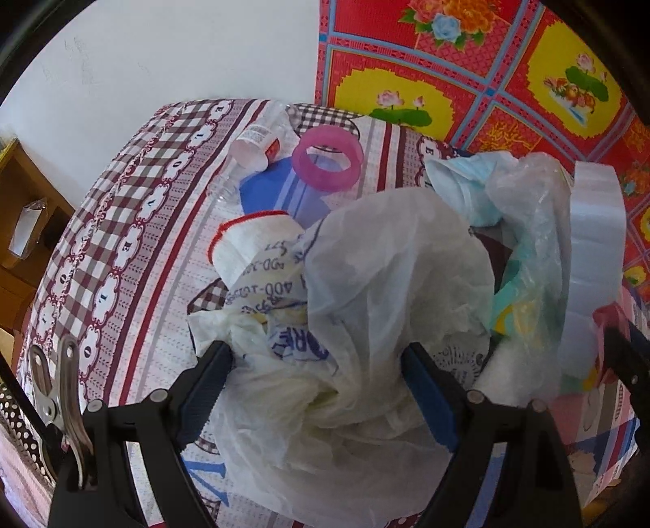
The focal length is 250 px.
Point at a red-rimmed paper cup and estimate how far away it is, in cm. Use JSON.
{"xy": [252, 244], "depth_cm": 11.0}
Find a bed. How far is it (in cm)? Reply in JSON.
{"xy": [102, 244], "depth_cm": 13.5}
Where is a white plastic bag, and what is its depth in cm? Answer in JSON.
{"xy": [366, 325], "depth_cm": 8.0}
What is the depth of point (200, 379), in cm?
7.7
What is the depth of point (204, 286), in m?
0.13
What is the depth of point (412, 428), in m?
0.10
